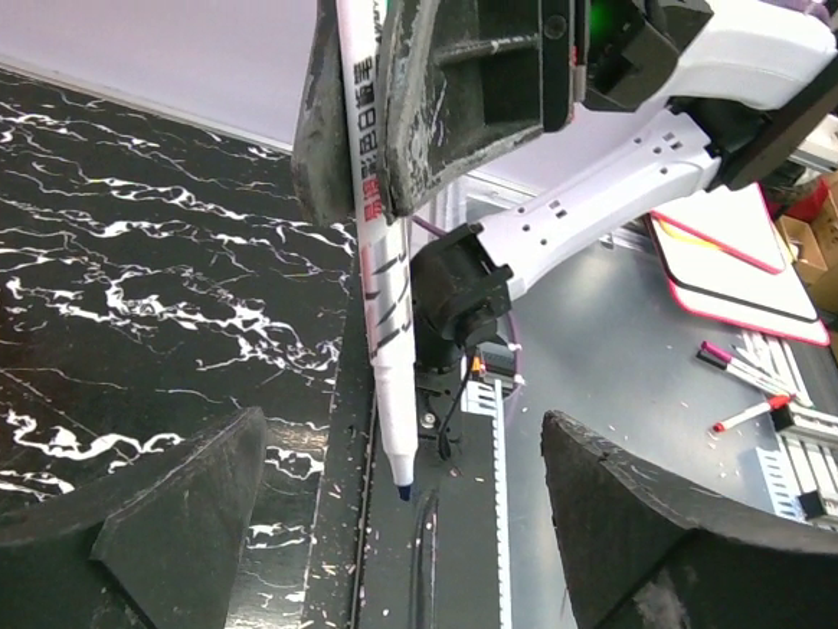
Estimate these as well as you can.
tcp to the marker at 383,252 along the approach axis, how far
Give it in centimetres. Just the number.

0.6

